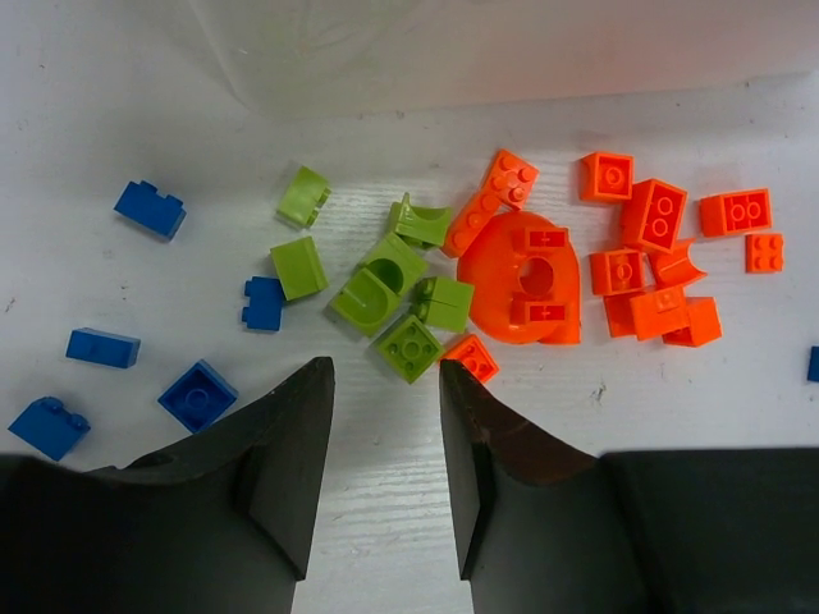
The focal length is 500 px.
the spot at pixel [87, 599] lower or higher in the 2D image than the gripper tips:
Lower
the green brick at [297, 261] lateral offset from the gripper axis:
3 centimetres left
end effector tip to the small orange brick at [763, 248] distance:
17 centimetres
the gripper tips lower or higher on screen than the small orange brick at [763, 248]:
Lower
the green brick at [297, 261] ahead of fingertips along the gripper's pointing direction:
2 centimetres
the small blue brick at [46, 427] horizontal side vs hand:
Left
